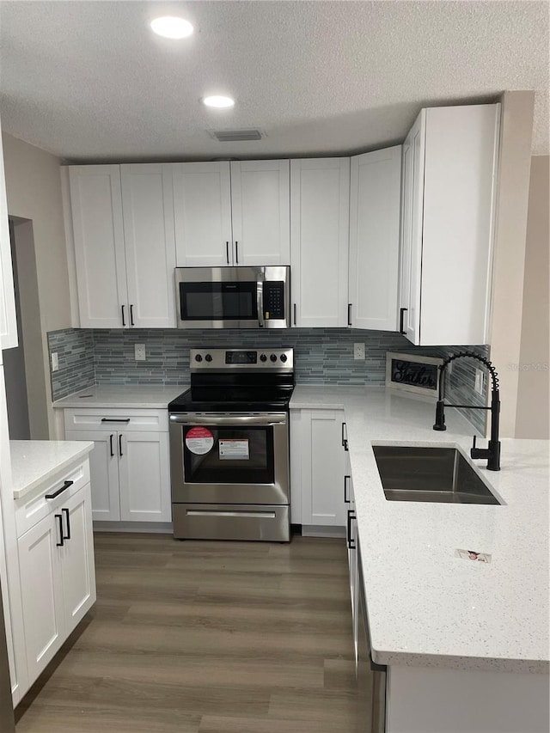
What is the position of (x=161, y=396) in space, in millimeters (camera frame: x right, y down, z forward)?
(-749, 199, 3404)

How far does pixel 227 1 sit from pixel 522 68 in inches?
45.1

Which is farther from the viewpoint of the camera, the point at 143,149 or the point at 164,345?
the point at 164,345

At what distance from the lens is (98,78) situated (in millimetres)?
1952

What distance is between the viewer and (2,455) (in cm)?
173

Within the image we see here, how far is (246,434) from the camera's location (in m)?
3.15

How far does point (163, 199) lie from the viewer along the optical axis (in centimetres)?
327

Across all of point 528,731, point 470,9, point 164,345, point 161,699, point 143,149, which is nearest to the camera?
point 528,731

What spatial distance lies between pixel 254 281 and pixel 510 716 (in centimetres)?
263

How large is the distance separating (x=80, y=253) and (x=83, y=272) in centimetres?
13

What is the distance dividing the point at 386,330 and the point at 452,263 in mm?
752

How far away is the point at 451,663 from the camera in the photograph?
0.96 m

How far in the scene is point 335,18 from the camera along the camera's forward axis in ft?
5.00

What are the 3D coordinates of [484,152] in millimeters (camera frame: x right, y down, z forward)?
(915, -936, 2246)

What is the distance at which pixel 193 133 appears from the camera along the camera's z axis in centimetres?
270

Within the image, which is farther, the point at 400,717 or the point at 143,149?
the point at 143,149

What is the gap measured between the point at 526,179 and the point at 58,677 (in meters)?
2.86

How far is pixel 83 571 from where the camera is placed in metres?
2.35

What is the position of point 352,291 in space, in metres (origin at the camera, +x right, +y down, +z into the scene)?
(0.49, -0.47, 3.25)

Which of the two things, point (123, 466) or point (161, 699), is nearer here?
point (161, 699)

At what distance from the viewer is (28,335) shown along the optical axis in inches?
123

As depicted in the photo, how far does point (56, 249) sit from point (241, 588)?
2314 millimetres

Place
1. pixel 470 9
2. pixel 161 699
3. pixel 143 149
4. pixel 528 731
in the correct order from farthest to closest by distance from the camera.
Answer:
pixel 143 149 → pixel 161 699 → pixel 470 9 → pixel 528 731
